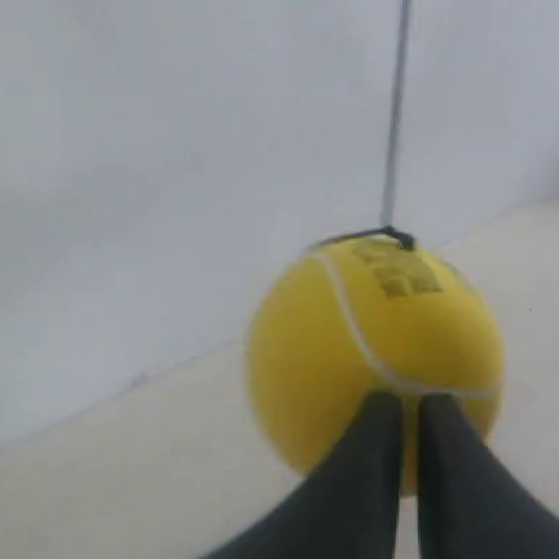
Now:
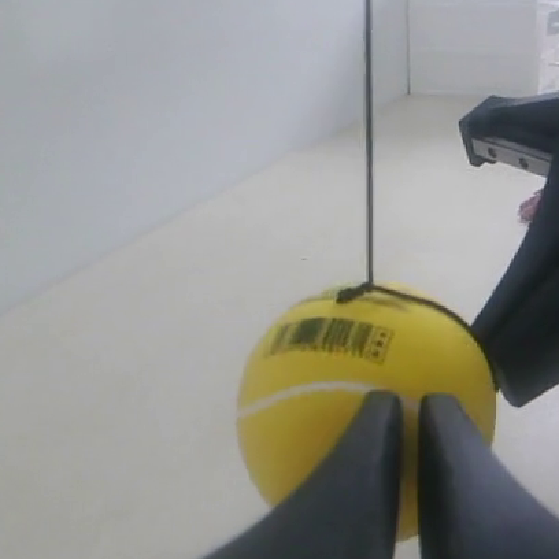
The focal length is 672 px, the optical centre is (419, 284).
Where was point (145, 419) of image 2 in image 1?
hidden
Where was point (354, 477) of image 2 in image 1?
on the gripper
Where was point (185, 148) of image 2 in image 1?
[436, 193]
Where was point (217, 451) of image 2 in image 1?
hidden
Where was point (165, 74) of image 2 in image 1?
[430, 128]
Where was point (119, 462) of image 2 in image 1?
hidden
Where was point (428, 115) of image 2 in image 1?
out of view
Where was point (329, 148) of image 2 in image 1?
out of view
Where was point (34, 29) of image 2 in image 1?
[339, 86]
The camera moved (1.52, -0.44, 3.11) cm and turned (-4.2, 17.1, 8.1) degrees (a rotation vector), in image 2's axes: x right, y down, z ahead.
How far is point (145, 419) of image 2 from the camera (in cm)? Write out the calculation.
Match in image 1: hidden, so can't triangulate
Depth: about 39.4 cm
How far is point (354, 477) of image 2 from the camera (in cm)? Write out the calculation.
Match in image 1: it moves with the camera, so can't triangulate
Depth: about 8.5 cm
